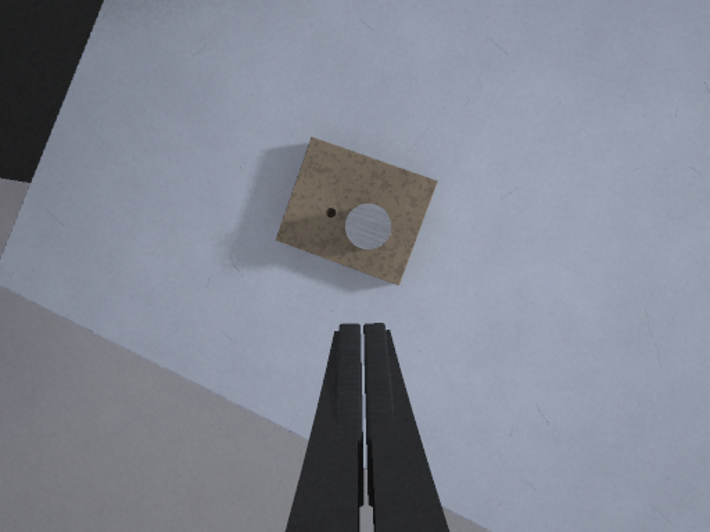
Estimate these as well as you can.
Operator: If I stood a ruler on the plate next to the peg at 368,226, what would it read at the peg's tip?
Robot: 2.2 cm.
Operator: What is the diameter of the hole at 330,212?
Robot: 0.6 cm.
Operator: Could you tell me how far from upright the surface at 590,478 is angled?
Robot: 90 degrees.
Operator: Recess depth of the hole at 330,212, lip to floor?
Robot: 1.1 cm.
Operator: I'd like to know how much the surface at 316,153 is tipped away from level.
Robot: 0 degrees.
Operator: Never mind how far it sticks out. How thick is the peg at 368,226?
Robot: 2.6 cm.
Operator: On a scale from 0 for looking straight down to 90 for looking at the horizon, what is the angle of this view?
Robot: 6 degrees.
